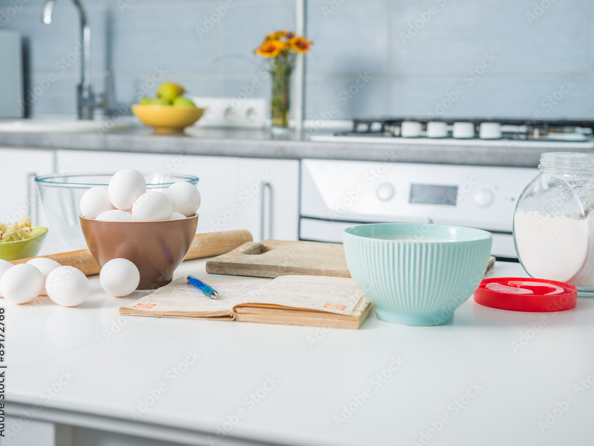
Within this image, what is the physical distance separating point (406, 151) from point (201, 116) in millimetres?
1078

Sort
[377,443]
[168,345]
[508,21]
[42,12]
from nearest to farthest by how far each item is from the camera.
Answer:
[377,443]
[168,345]
[508,21]
[42,12]

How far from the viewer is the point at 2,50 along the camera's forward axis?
2.94 metres

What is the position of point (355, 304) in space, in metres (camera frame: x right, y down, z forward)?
(0.07, 0.10, 0.74)

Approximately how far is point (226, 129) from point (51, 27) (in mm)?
1082

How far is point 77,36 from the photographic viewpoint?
299 cm

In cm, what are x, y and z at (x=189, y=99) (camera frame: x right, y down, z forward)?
(-43, -50, 255)

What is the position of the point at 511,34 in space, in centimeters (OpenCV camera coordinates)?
(79, -69, 231)

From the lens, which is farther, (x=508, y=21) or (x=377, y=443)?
(x=508, y=21)

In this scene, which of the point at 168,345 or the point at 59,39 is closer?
the point at 168,345

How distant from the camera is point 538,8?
2.26 m

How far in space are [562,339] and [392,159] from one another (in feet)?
3.83

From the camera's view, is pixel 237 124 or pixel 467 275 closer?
pixel 467 275

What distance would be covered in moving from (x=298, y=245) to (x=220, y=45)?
186 centimetres

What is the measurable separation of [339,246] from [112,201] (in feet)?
1.36

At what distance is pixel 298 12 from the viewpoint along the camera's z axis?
93.5 inches

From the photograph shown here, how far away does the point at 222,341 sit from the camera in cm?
66

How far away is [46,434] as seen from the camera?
21.2 inches

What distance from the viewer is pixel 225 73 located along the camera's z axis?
9.02ft

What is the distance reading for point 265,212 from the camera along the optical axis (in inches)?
77.6

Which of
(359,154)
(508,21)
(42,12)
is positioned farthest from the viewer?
(42,12)

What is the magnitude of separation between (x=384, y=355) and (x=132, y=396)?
0.81ft

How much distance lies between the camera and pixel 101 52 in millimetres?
2938
